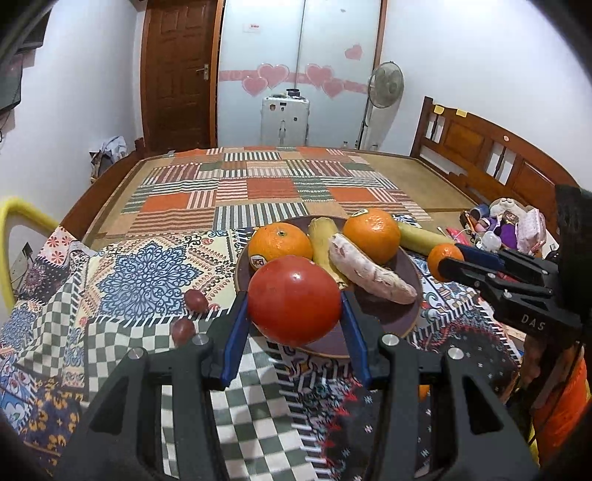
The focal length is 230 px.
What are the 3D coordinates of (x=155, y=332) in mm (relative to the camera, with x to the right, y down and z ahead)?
(-133, 89, 171)

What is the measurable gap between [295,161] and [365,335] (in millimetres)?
1079

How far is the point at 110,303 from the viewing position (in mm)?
180

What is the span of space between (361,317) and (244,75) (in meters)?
2.12

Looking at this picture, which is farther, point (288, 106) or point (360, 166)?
point (288, 106)

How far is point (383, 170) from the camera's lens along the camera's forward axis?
3.770 ft

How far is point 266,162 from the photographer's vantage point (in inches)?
40.75

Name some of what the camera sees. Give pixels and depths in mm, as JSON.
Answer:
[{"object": "red tomato", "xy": [294, 300], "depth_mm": 97}, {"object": "patchwork bed", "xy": [266, 185], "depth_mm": 840}, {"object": "brown plate", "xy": [392, 315], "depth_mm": 197}, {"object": "pale pink root", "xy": [370, 270], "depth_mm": 178}]

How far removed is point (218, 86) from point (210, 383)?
84.07 inches

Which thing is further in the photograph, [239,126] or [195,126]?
[195,126]

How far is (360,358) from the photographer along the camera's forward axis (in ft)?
0.23

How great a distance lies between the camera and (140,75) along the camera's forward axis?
5.162 feet

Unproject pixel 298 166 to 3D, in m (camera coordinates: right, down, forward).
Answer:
(0.006, -0.334, 1.020)

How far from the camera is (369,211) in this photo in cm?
24.5

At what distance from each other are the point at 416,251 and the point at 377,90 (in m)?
1.66

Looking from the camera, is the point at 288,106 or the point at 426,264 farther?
the point at 288,106

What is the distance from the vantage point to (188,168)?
0.93m

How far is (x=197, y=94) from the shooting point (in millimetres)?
1967
